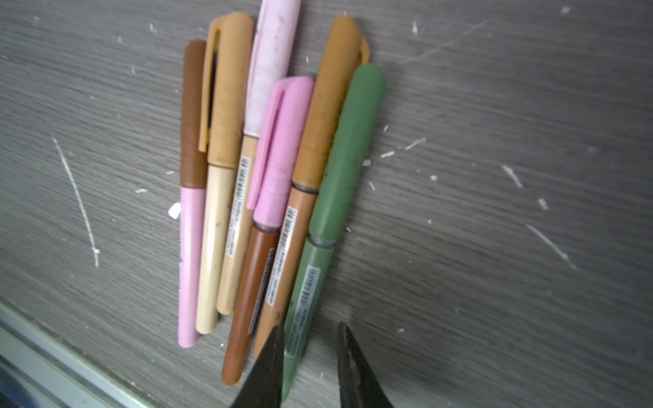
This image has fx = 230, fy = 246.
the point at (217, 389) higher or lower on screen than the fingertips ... lower
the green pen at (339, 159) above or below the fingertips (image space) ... above
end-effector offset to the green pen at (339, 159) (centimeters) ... right: 1.1; up: 6.4; forward: 1.9
